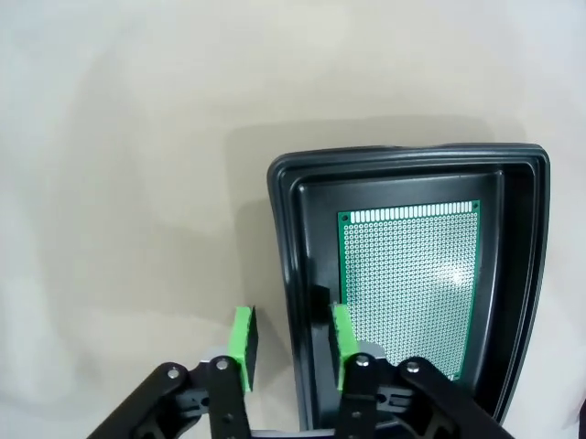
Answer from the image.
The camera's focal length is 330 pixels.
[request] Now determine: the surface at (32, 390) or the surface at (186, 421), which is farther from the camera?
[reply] The surface at (32, 390).
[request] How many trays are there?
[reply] One tray
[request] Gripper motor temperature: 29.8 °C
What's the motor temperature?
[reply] The gripper motor temperature is 29.8 °C.
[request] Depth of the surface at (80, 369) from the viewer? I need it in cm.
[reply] 16.8 cm.
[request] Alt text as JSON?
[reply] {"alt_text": "A robot gripper with green-tipped fingers over the edge of a black tray holding a green perforated circuit board"}
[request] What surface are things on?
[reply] They are on a plain, pale, off-white surface.
